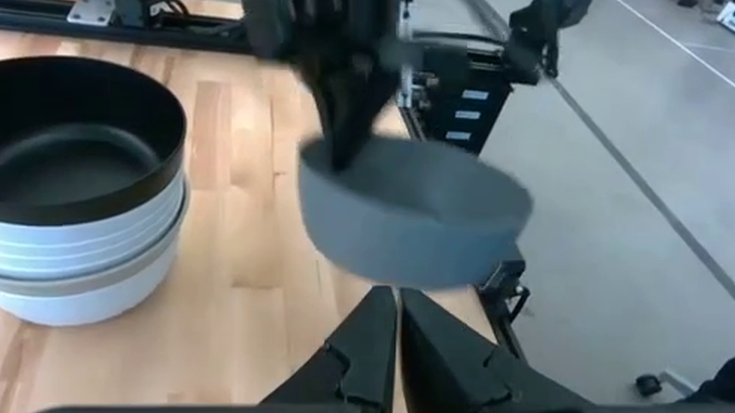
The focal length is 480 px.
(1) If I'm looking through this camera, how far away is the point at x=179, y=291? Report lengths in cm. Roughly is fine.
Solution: I'd say 41 cm.
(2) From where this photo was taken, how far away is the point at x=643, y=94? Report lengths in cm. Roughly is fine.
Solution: Roughly 294 cm from the viewpoint.
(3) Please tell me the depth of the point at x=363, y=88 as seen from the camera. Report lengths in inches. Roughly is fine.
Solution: 13 in.
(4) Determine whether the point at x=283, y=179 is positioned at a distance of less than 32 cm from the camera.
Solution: No.
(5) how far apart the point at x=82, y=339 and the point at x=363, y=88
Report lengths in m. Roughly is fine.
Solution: Around 0.28 m, point to point.
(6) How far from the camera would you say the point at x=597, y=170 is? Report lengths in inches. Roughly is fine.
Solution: Approximately 84 in.
